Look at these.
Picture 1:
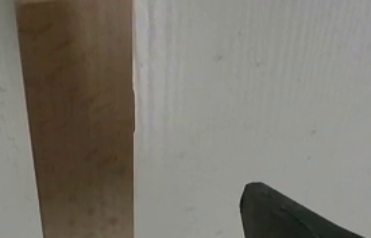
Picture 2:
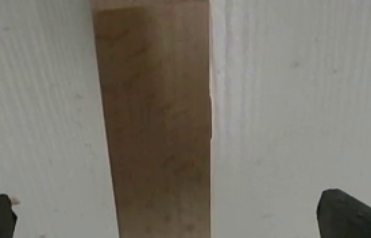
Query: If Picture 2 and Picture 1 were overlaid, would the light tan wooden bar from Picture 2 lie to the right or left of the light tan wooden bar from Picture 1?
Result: right
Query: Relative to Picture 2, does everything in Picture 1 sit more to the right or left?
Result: left
